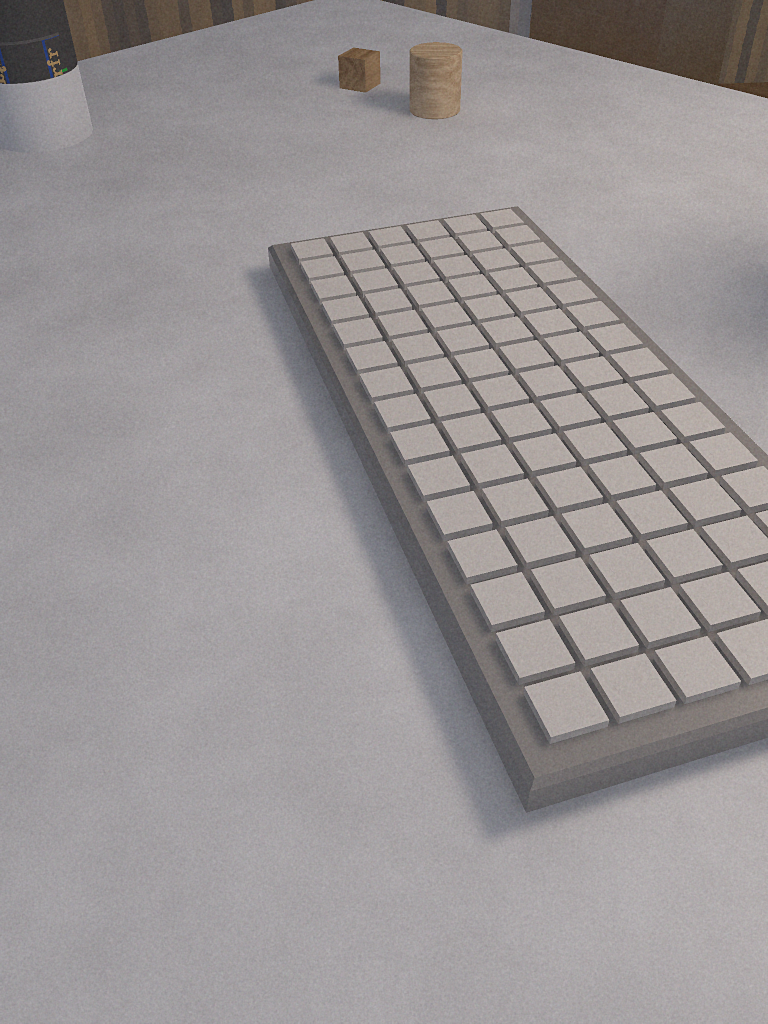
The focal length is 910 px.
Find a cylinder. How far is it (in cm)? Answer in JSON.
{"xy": [435, 80], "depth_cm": 56.8}
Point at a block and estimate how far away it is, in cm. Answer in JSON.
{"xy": [359, 69], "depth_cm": 61.7}
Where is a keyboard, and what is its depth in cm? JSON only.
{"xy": [548, 494], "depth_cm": 29.0}
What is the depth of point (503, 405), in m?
0.33
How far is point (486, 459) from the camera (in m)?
0.30
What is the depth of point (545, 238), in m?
0.43
